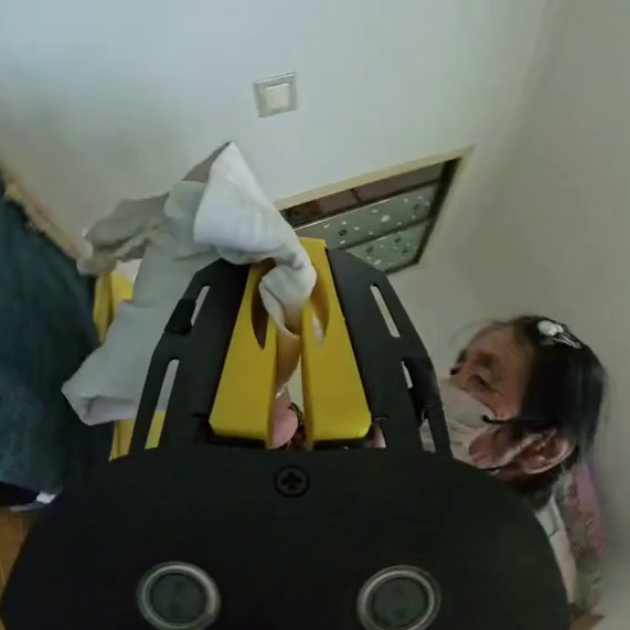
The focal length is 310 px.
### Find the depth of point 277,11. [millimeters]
Maybe 625 millimeters.

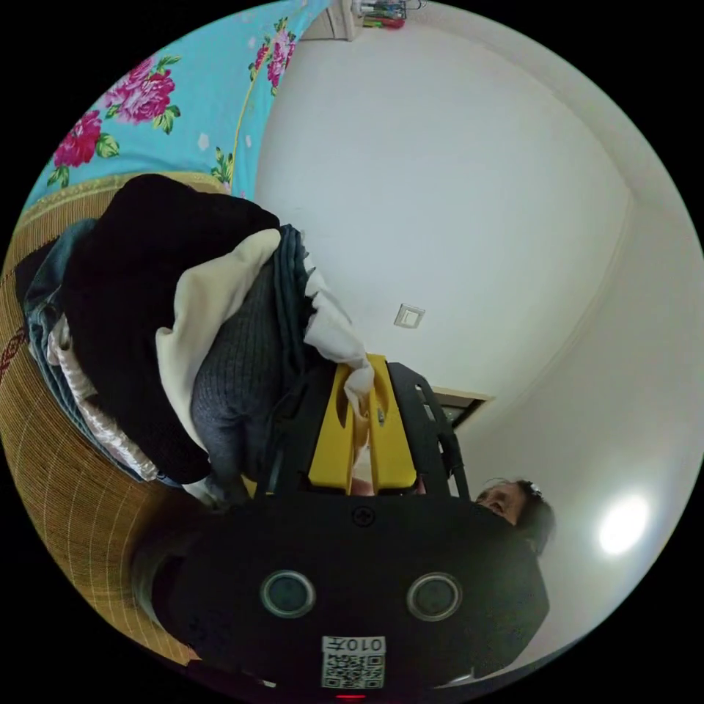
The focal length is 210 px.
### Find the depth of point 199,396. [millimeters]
Maybe 159 millimeters.

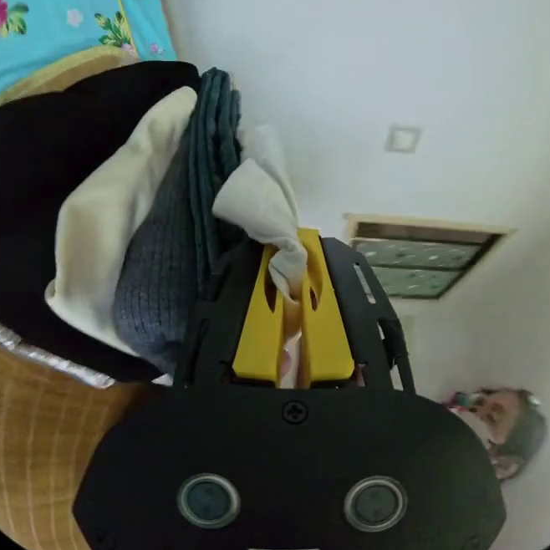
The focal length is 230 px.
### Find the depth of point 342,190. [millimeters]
Maybe 1246 millimeters.

